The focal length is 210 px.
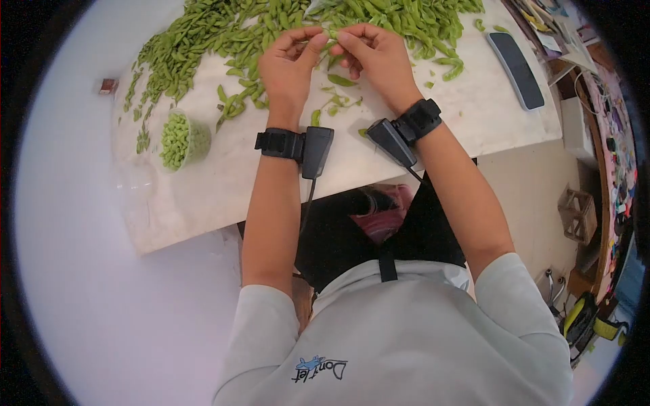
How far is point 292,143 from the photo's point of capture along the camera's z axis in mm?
246

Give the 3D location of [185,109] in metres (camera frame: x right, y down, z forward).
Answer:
(-0.303, -0.211, 0.305)

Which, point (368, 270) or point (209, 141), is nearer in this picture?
point (209, 141)

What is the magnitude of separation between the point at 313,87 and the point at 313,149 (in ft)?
0.357

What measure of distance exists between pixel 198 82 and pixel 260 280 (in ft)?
1.290

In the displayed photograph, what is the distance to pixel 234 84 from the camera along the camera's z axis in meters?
0.278

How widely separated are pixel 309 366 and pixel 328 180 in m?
0.253

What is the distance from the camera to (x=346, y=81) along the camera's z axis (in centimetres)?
25.5

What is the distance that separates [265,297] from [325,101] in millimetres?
282

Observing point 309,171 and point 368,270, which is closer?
point 309,171

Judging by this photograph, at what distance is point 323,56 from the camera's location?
25.1 cm

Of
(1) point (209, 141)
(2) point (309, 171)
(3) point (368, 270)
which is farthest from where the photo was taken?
(3) point (368, 270)

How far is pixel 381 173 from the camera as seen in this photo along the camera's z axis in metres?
0.287

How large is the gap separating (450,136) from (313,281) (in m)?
0.446

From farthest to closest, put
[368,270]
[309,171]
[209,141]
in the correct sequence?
[368,270], [209,141], [309,171]

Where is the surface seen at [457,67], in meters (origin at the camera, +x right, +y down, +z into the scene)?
(0.191, -0.225, 0.219)

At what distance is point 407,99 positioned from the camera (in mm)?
201

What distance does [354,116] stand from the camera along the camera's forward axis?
0.270m

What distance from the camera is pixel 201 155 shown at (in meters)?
0.299

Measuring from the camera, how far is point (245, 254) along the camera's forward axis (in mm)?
272

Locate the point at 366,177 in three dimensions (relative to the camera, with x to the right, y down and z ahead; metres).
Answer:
(0.046, -0.050, 0.292)

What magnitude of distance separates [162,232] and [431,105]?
0.611 meters
